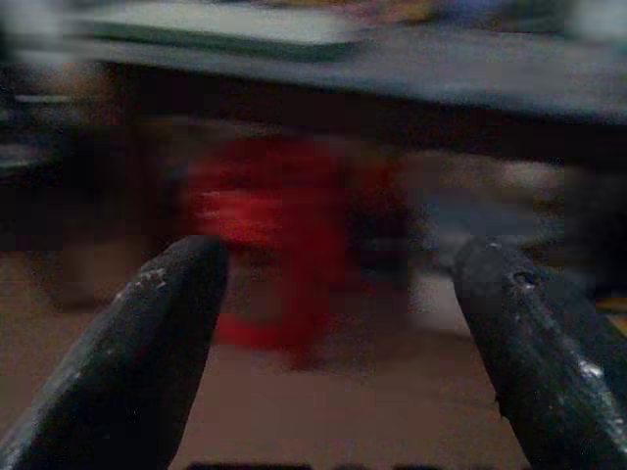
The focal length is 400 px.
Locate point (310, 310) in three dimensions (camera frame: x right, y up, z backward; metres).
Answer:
(-0.017, -0.174, -0.913)

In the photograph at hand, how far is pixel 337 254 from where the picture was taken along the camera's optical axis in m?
0.921

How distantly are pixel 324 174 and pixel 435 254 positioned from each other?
365mm

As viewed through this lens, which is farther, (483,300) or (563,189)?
(563,189)

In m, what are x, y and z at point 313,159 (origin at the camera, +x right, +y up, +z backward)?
(-0.008, 0.158, -0.839)

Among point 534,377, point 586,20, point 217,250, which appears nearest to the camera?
point 534,377

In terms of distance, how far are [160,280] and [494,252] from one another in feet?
0.222

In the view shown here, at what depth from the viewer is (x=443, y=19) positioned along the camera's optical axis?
0.872m

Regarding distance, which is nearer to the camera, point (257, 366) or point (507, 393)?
point (507, 393)

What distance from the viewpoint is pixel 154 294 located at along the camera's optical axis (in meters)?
0.068

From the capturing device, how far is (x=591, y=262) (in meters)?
0.911

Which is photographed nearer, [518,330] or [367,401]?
[518,330]

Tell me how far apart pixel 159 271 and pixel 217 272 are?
0.066ft

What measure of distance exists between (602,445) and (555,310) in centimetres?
1.9

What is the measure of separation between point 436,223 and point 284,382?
520mm

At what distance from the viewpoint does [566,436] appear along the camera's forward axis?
6.0 centimetres

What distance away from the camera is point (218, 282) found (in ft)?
0.312

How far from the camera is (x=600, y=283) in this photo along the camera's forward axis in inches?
36.02

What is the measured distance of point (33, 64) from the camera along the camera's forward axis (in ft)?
2.960

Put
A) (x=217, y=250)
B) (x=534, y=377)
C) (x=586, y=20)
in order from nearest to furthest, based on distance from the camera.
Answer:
1. (x=534, y=377)
2. (x=217, y=250)
3. (x=586, y=20)

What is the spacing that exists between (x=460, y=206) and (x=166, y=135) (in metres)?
0.668

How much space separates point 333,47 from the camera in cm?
53.0

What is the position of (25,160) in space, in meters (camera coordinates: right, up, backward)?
(-0.682, 0.174, -0.931)
